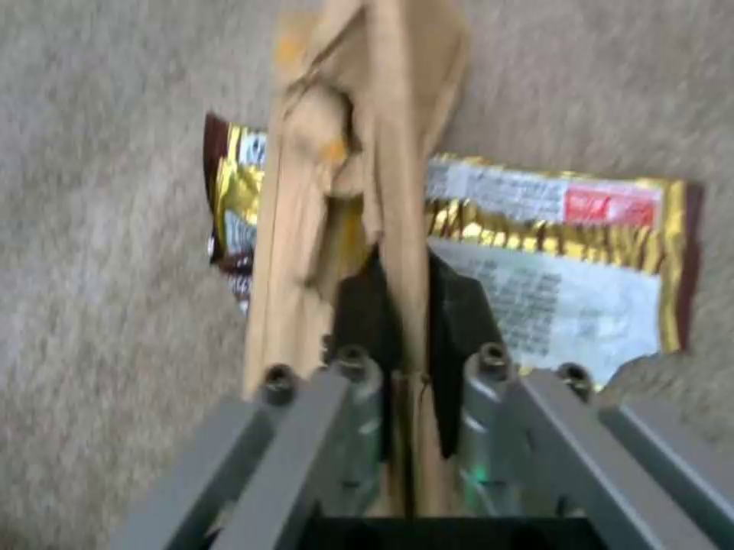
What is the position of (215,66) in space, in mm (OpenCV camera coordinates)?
(-75, -79, 185)

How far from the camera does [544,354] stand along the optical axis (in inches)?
5.52

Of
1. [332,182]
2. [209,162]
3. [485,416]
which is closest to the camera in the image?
[485,416]

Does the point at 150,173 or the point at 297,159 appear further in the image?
the point at 150,173

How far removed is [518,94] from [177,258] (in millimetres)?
165

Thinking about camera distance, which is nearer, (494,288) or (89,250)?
(494,288)

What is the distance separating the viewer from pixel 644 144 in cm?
14.8

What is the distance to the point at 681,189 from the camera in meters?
0.14

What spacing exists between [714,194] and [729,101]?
0.03 metres

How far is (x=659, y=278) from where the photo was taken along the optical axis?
138 millimetres

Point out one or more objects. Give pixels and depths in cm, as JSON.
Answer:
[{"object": "shiny snack wrapper", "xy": [550, 237], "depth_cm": 14.5}]

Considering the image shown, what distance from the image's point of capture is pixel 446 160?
0.16 m

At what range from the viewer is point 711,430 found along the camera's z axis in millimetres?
134

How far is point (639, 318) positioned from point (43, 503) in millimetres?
266

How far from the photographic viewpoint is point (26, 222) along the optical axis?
0.19m

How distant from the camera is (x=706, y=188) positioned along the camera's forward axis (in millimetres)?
143

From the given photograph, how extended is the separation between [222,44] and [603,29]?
17.6 centimetres

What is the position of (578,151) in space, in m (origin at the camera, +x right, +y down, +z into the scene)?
(0.088, -0.039, 0.152)
